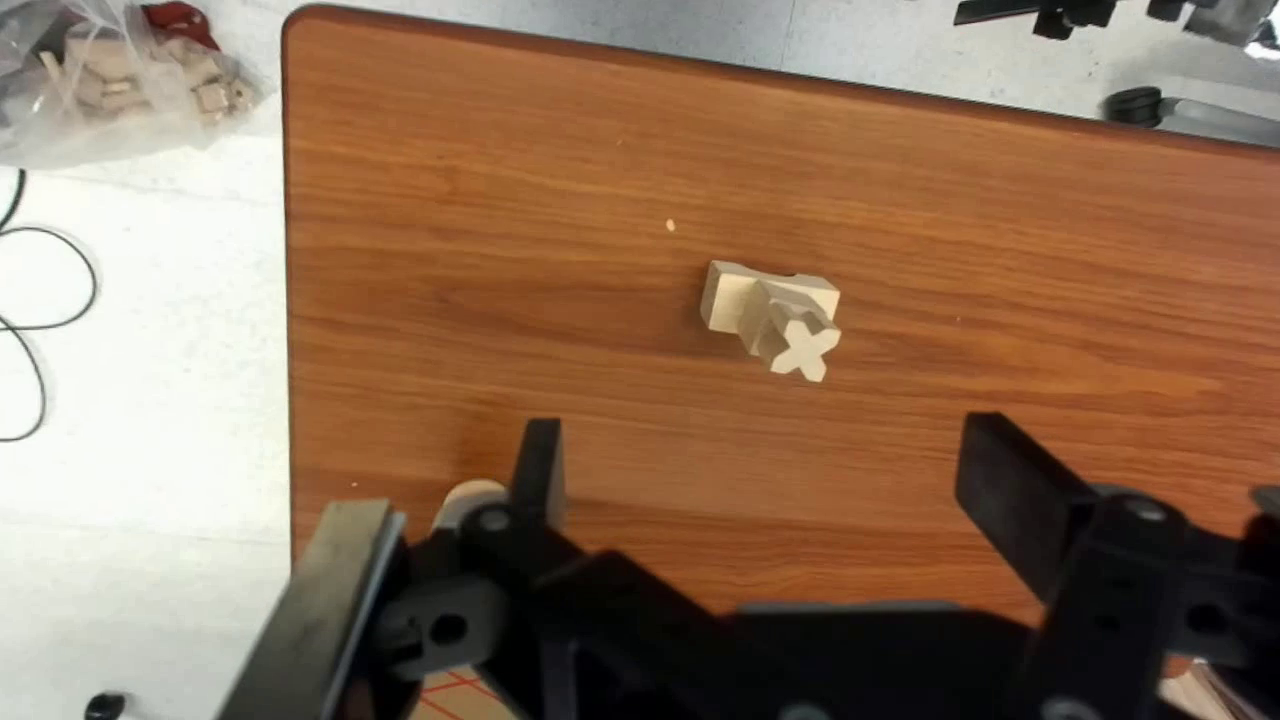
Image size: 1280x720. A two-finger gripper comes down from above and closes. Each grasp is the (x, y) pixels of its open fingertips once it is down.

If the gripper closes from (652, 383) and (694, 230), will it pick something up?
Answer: No

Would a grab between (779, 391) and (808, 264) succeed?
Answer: Yes

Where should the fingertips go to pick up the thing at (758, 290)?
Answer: [[715, 363], [852, 286]]

